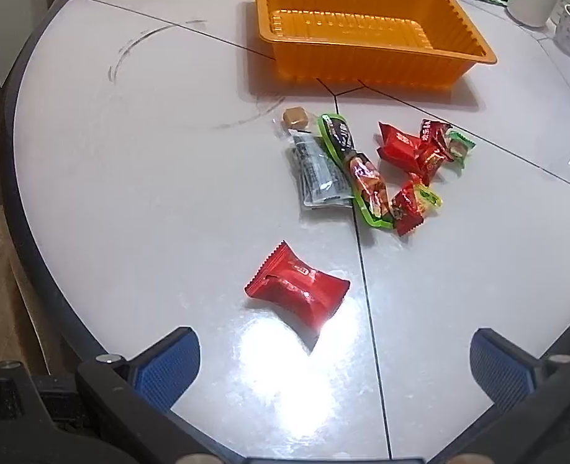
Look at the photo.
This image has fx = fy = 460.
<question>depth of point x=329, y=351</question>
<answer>Around 33.6 centimetres.</answer>
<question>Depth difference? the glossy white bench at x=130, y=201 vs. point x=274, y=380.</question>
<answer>About 7.5 centimetres further away.</answer>
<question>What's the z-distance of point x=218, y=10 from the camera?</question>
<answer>58.5 centimetres from the camera.</answer>
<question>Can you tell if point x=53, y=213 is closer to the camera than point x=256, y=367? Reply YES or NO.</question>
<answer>NO</answer>
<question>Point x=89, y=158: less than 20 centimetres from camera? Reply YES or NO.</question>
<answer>NO</answer>
